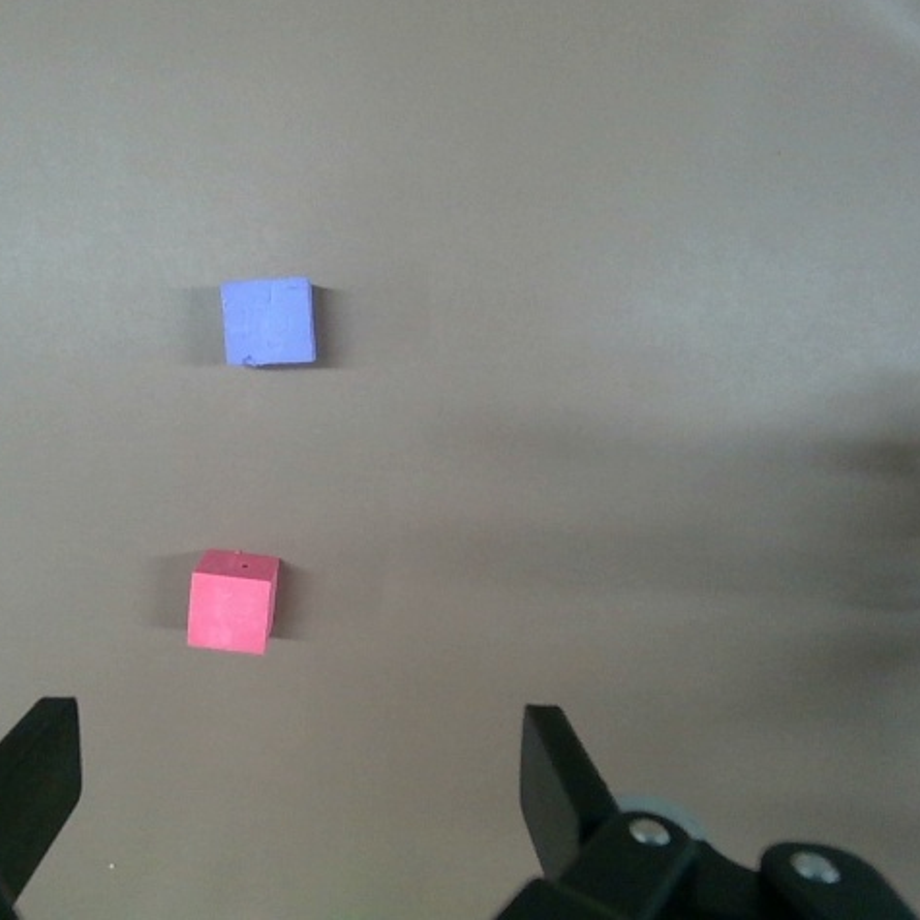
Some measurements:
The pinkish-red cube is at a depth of 56.3 cm.
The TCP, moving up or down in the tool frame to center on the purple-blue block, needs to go 13.4 cm up.
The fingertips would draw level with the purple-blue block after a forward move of 37.8 cm.
